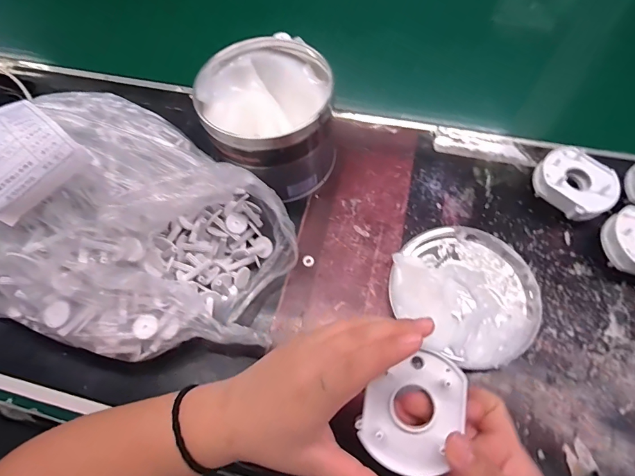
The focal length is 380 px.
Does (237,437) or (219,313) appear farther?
(219,313)

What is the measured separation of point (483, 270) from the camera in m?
0.37

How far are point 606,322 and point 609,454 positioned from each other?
0.11 m

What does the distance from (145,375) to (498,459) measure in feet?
0.94

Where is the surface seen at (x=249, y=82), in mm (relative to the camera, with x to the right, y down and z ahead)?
(-69, -160, 393)

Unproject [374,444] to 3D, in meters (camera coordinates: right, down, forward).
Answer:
(0.034, 0.123, 0.228)

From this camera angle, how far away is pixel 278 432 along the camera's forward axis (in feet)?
0.71

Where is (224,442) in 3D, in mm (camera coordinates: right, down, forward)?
(-56, 124, 233)

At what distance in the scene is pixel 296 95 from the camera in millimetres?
384

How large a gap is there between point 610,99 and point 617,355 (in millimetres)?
716

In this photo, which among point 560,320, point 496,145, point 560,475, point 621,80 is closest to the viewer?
point 560,475

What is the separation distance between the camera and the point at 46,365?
0.33 metres

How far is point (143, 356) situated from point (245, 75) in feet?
0.93

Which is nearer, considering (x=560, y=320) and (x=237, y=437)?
(x=237, y=437)

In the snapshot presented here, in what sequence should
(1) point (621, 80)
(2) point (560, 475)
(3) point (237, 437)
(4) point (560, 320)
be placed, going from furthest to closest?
(1) point (621, 80)
(4) point (560, 320)
(2) point (560, 475)
(3) point (237, 437)

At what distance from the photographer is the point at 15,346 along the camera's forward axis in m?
0.34

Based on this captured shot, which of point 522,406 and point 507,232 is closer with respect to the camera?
point 522,406

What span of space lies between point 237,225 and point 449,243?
8.14 inches

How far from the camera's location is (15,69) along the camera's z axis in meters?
0.51

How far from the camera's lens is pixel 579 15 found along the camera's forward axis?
2.427ft

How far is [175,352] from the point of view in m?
0.35

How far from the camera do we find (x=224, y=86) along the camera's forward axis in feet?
1.26

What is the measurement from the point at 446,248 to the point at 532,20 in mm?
630
